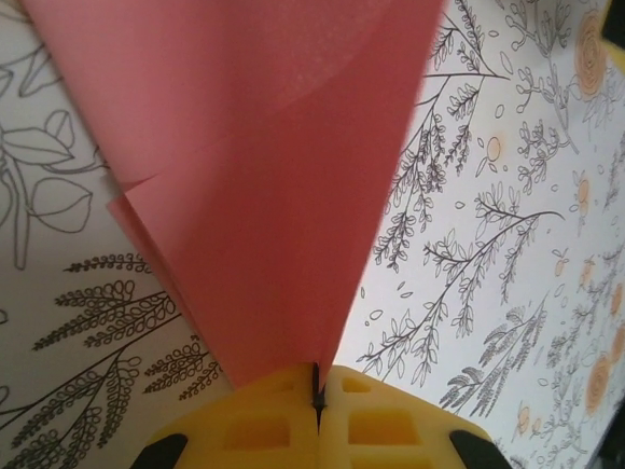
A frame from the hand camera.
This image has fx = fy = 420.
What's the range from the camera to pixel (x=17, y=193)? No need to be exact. Around 0.07 meters
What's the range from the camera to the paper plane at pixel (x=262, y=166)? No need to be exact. Around 0.09 meters
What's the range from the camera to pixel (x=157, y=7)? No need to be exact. Around 0.07 meters
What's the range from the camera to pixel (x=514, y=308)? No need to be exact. Around 0.18 meters
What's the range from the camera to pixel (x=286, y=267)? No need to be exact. Around 0.10 meters
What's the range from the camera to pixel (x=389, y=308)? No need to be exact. Around 0.13 meters
